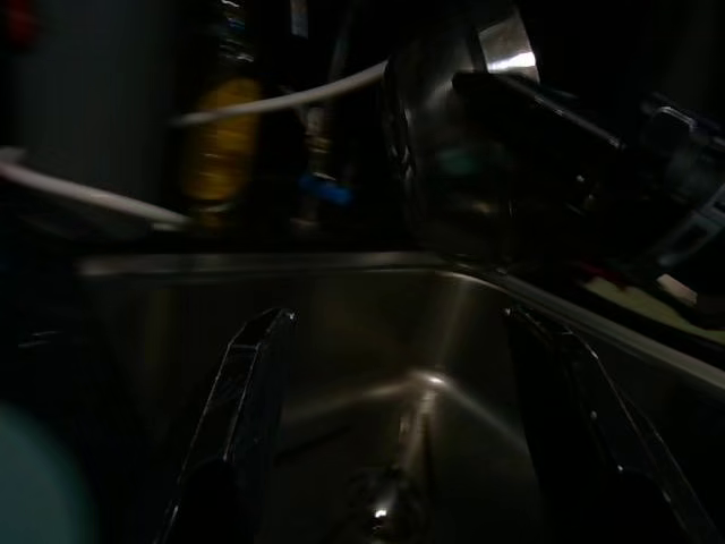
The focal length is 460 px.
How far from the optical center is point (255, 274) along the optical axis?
1.600ft

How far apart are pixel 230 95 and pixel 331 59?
123 mm

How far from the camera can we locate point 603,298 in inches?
23.25

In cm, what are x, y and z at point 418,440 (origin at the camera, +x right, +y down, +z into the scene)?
(6.9, 21.3, 58.6)

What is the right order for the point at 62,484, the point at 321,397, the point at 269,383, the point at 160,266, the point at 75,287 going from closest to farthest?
the point at 269,383, the point at 62,484, the point at 75,287, the point at 160,266, the point at 321,397

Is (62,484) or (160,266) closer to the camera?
(62,484)

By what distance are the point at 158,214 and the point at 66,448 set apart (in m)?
0.231

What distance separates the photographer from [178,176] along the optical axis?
0.486 metres

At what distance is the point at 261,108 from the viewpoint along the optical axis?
1.438 ft

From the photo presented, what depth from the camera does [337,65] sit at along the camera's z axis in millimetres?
512

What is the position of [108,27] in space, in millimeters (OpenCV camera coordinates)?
(-188, -180, 336)

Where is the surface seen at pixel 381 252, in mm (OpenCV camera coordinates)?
(22, -27, 601)

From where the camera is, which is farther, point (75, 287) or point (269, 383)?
point (75, 287)

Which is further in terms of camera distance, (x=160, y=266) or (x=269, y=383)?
(x=160, y=266)

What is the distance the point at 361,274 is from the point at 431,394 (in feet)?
0.696

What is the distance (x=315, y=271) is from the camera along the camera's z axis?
0.532 meters

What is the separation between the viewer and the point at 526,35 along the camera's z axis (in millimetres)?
199

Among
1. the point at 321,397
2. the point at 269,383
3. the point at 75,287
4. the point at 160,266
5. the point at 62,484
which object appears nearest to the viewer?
the point at 269,383

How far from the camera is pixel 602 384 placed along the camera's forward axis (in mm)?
76

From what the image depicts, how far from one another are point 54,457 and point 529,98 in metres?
0.229

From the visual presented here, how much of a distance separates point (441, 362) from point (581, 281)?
0.223m

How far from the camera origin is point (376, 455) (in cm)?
54.8

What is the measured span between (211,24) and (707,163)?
0.427 m
